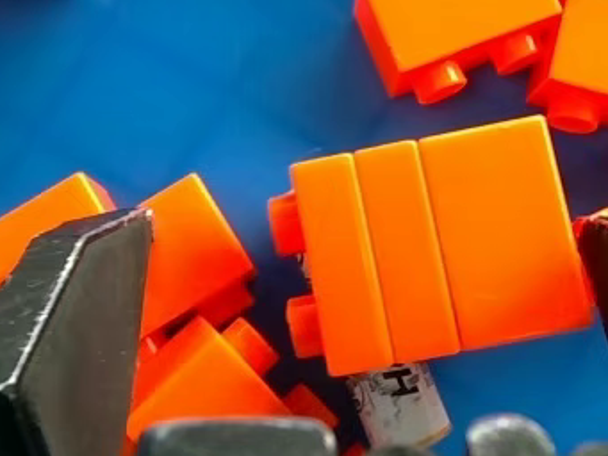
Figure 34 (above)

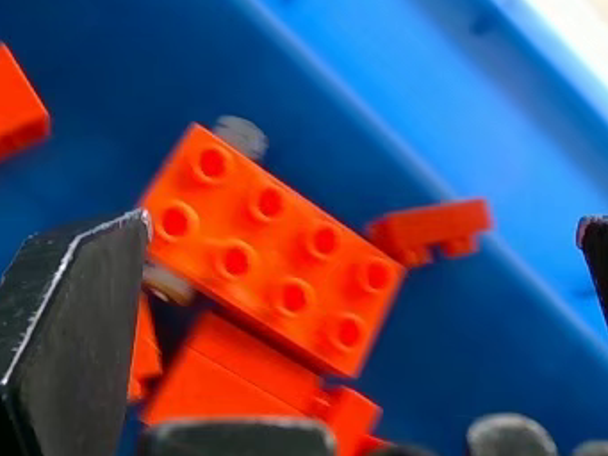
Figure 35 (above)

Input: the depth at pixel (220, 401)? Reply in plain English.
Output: In this image, the depth of pixel (220, 401) is roughly 146 mm.
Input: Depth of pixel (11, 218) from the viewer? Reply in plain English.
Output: From where the picture was taken, pixel (11, 218) is about 162 mm away.
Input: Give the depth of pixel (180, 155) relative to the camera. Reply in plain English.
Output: In this image, the depth of pixel (180, 155) is roughly 148 mm.
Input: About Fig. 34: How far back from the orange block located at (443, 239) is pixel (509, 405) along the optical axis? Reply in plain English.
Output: With the orange block located at (443, 239) set to zero depth, pixel (509, 405) sits at 21 mm.
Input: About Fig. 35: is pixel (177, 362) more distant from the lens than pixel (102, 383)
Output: Yes
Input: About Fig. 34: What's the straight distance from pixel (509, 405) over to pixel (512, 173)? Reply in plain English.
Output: The distance from pixel (509, 405) to pixel (512, 173) is 44 mm.
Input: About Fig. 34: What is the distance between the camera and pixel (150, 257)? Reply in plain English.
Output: The z-distance from the camera to pixel (150, 257) is 110 mm.
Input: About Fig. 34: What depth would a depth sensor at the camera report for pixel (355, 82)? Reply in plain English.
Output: The camera depth at pixel (355, 82) is 130 mm.
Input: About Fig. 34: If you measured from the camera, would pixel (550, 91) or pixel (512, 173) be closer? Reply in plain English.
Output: Depth-wise, of pixel (550, 91) and pixel (512, 173), the nearer is pixel (512, 173).
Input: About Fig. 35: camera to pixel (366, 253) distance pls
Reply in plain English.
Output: Pixel (366, 253) sits 160 mm from the camera.
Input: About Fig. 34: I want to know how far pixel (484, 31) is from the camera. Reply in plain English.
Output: The z-distance from the camera to pixel (484, 31) is 118 mm.
